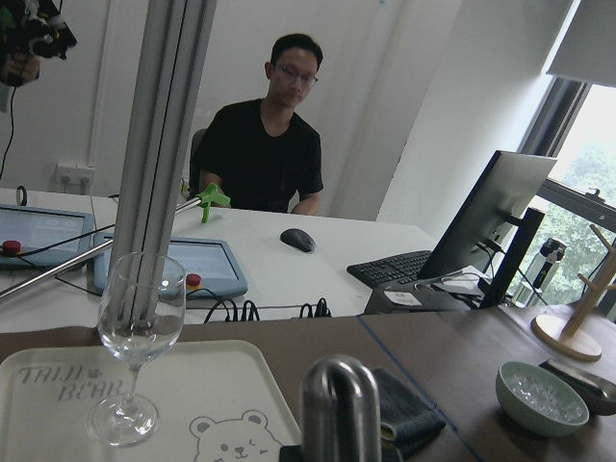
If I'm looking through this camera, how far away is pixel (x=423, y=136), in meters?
around 2.337 m
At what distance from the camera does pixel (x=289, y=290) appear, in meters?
around 1.040 m
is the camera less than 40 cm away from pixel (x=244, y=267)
no
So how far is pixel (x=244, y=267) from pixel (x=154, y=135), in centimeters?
around 62.5 cm
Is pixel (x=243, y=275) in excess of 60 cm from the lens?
yes
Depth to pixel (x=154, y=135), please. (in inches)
around 19.0 in
